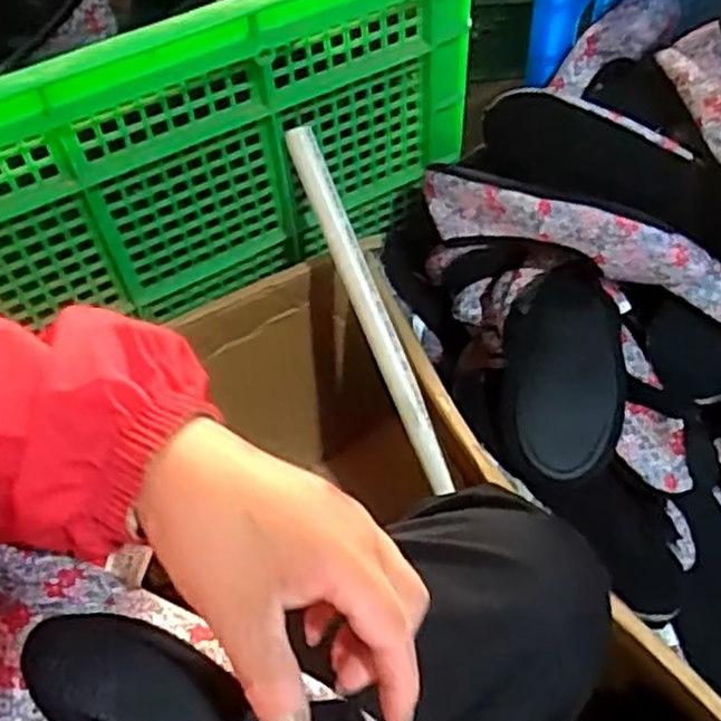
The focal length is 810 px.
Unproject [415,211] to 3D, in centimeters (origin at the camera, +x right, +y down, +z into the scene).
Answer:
(5.9, -15.9, 85.8)

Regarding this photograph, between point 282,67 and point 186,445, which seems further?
point 282,67

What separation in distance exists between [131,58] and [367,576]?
1.352ft

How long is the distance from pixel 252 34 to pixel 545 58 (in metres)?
0.342

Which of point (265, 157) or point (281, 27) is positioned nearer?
point (281, 27)

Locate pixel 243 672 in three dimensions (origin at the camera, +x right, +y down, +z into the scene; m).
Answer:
(-0.043, 0.114, 0.302)

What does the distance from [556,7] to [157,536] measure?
65.8 centimetres

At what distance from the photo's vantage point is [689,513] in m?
0.691

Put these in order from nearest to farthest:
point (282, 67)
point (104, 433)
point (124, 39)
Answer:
1. point (104, 433)
2. point (124, 39)
3. point (282, 67)

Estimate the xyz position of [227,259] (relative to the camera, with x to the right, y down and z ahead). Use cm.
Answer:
(-12.3, -9.4, 75.2)

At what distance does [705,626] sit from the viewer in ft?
2.165

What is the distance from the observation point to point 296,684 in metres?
0.310

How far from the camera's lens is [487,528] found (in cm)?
45.2

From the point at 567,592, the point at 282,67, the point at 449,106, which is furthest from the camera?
the point at 449,106

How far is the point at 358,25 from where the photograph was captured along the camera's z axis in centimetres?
64.5

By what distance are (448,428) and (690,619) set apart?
25.5 cm

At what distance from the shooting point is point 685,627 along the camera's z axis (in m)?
0.663

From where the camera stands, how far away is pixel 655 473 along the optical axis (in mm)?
686

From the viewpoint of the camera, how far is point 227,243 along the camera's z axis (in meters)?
0.741

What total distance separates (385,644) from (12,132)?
43.6 centimetres

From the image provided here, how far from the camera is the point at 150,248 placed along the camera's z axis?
697mm

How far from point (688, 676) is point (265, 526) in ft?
1.244

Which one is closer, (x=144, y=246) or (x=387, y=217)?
(x=144, y=246)
